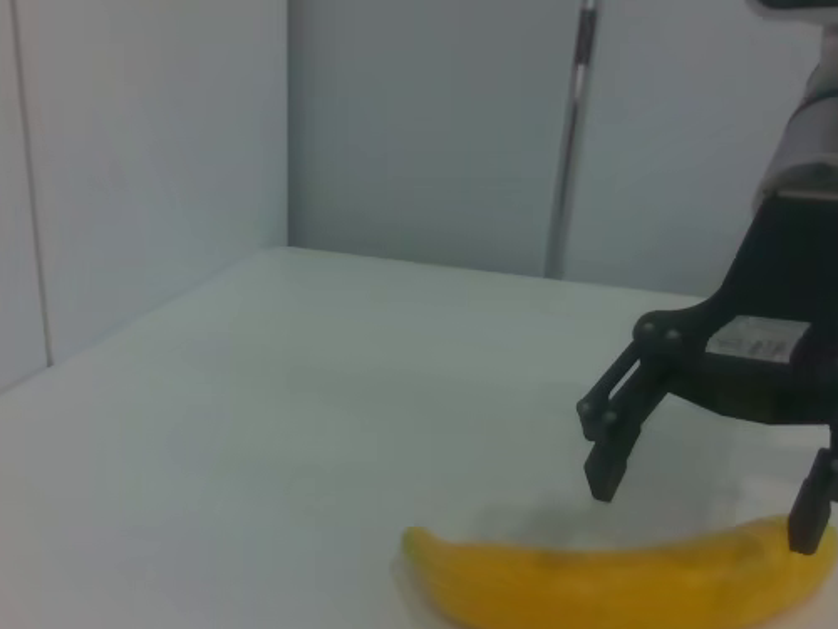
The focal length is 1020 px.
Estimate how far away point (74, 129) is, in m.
0.639
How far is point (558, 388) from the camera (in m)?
0.629
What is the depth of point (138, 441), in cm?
55.7
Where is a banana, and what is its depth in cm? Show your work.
Location: (577, 597)
Endpoints: (424, 593), (823, 582)
Span in the image = √((823 - 424)² + (593 - 582)²) = 399 px
Actual span ≈ 16.5 cm
Depth = focal length × actual span / span in the image = 1020 × 16.5 / 399 = 42.2 cm
